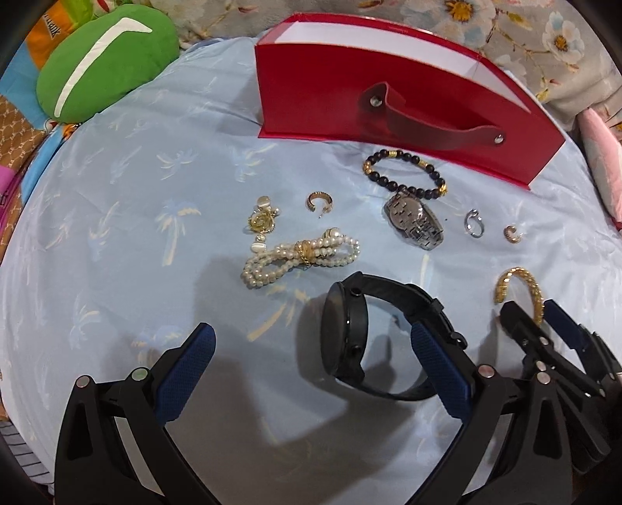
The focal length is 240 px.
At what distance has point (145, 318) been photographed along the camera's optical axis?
12.6cm

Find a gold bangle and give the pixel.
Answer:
(521, 283)

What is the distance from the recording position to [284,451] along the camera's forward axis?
0.10 metres

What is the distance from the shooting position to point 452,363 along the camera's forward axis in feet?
0.23

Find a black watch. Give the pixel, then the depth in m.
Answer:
(350, 338), 0.089 m

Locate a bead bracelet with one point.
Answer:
(404, 175)

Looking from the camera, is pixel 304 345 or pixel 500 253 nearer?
pixel 304 345

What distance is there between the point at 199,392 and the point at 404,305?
0.422 feet

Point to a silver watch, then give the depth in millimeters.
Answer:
(416,221), 150 millimeters

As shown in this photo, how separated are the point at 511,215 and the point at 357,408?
0.22 metres

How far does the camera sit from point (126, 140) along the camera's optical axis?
0.21m

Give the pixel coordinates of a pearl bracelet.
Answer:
[299,256]

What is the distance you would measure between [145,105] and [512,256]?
501 millimetres

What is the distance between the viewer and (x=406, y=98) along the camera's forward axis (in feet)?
0.50

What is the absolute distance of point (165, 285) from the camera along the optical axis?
5.39 inches

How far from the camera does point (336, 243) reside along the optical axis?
148mm

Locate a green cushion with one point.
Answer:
(104, 62)

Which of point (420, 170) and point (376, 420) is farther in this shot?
point (420, 170)

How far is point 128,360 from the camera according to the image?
11.2 cm

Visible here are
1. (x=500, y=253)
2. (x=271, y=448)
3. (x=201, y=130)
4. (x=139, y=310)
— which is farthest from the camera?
(x=201, y=130)

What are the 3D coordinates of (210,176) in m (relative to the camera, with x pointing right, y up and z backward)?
(-0.082, 0.062, -0.179)

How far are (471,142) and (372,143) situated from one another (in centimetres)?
9.7

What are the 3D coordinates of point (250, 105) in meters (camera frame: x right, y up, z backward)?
(-0.068, 0.167, -0.231)
